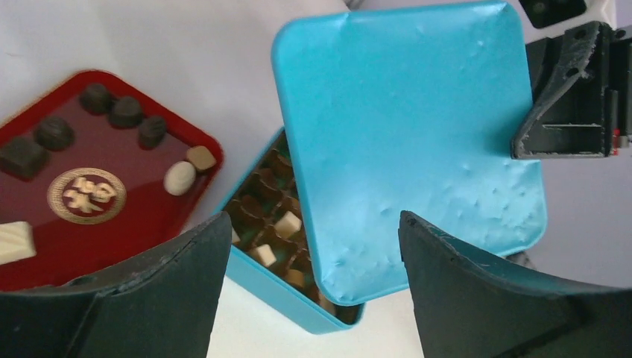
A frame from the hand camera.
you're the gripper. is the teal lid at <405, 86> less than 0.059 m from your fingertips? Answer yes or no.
No
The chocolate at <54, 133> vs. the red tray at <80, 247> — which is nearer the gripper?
The red tray
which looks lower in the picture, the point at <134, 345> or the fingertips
The point at <134, 345>
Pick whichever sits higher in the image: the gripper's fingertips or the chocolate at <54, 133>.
The chocolate at <54, 133>
